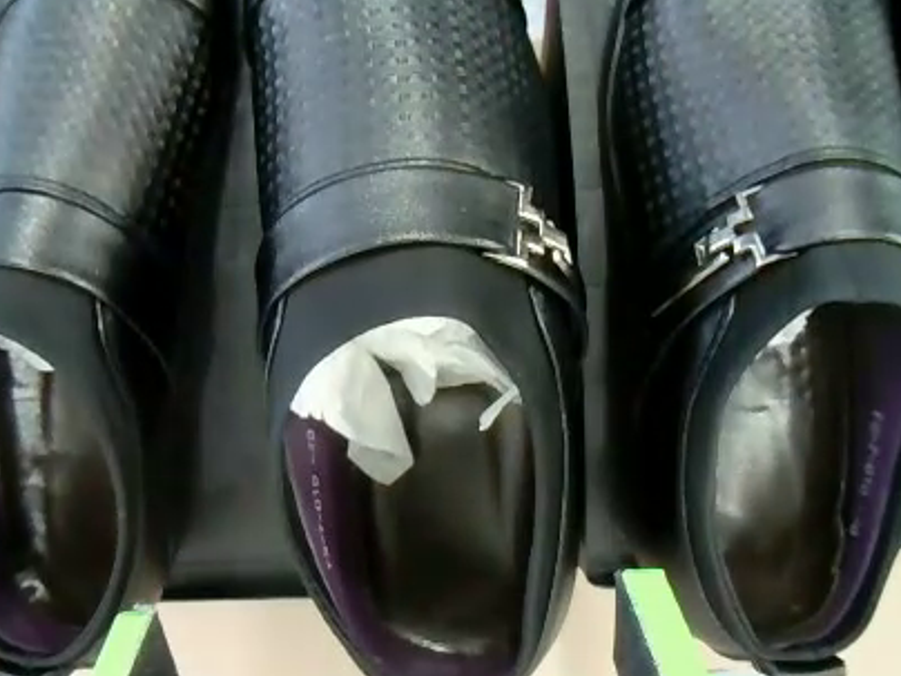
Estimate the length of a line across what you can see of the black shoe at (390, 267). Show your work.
Actual size ≈ 7.5 cm
Endpoints: (258, 273), (570, 259)
Size in pixels = √((570 − 258)² + (273 − 259)²) = 312 px
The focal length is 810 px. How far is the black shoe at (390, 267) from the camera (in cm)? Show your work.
Distance from the camera = focal length × actual size / size in pixels = 810 × 7.5 / 312 = 19.5 cm
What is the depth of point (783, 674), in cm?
19.0
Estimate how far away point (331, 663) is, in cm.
36.0
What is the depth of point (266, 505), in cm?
29.4
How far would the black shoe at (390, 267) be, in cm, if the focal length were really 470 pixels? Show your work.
Distance from the camera = focal length × actual size / size in pixels = 470 × 7.5 / 312 = 11.3 cm
